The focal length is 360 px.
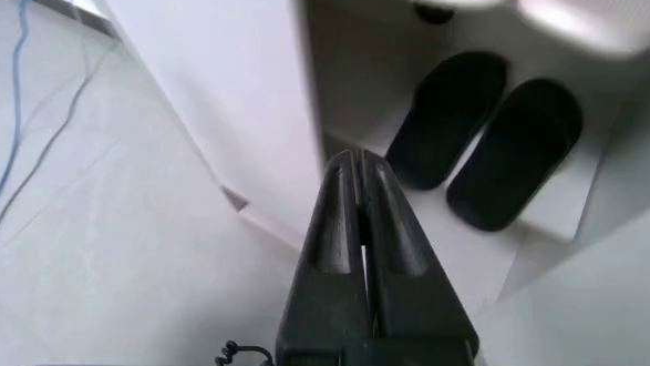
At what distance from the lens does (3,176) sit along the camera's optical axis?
3.455 ft

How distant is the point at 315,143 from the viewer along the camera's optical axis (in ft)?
1.15

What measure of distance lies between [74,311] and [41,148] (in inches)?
21.78

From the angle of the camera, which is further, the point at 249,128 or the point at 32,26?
the point at 32,26

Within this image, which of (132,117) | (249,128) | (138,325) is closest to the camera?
(249,128)

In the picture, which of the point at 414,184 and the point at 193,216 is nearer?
the point at 414,184

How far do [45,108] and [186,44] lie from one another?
3.809 ft

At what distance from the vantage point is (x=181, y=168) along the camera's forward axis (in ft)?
3.26

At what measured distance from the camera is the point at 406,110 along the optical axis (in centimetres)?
49.9

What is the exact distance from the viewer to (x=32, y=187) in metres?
1.02

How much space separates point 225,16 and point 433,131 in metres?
0.30

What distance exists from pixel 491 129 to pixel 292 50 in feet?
0.98

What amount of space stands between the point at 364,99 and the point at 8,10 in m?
1.69

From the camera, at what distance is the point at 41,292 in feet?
2.84

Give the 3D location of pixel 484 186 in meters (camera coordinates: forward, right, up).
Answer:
(0.415, 0.184, -0.004)

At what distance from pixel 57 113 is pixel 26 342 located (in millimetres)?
701

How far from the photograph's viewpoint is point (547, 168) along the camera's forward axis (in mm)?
399

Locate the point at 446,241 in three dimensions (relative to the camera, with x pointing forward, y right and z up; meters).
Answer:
(0.639, 0.216, -0.103)

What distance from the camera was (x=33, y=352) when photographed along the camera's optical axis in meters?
0.80

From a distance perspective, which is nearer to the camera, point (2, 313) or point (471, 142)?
point (471, 142)

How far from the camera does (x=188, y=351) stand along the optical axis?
76.0 cm

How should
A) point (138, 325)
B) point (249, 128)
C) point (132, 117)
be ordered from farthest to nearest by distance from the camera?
point (132, 117), point (138, 325), point (249, 128)

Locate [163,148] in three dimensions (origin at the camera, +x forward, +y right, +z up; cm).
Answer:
(103.6, -46.1, 10.0)
